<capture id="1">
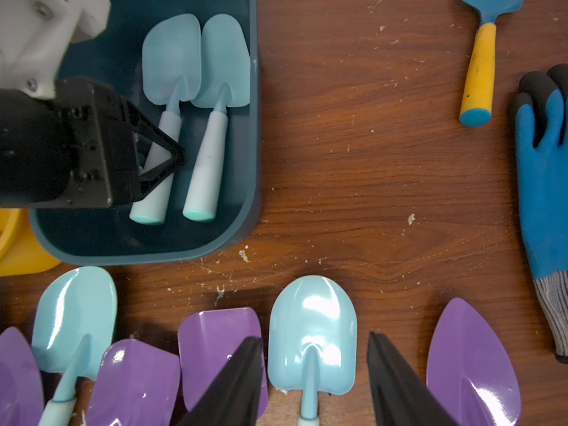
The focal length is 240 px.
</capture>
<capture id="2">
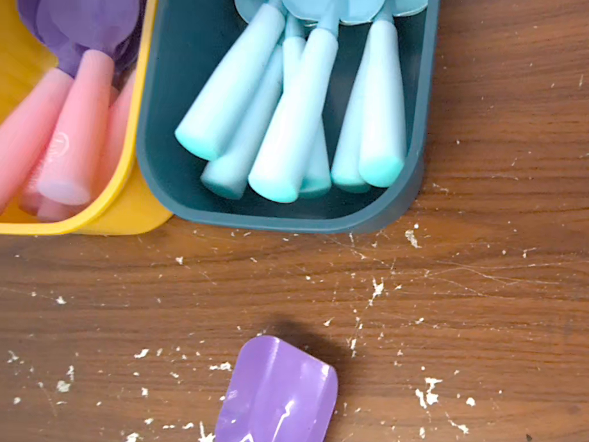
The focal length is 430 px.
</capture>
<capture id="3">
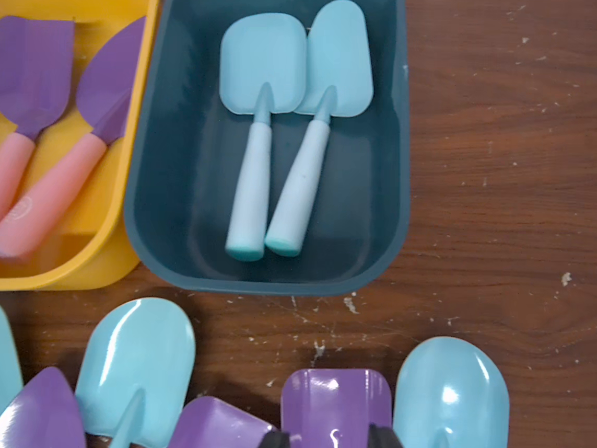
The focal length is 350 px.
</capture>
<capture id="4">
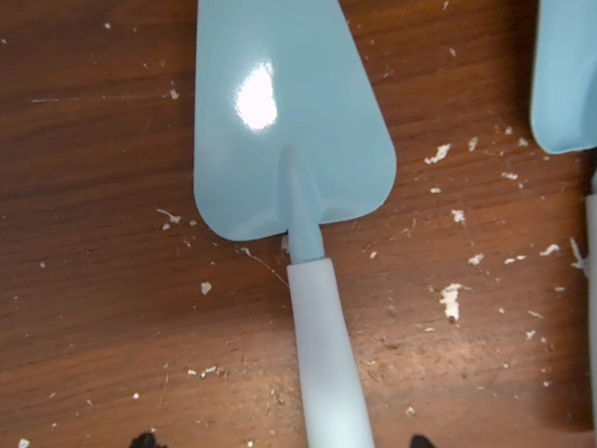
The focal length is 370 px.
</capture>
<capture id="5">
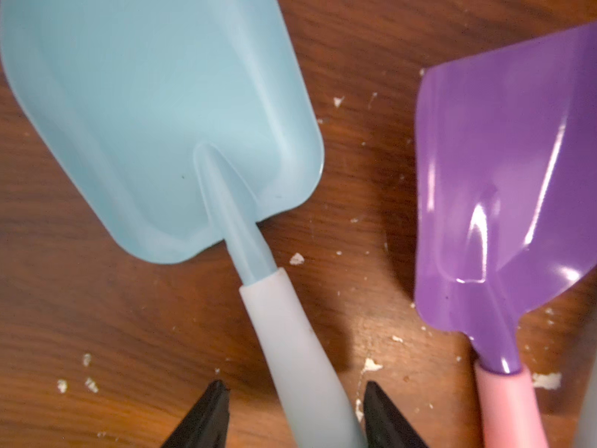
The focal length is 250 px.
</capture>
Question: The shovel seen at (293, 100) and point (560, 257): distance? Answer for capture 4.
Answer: Around 12.4 cm.

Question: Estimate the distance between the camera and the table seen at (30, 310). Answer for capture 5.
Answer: Around 9.0 cm.

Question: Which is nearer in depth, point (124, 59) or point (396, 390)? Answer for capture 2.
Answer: Point (396, 390).

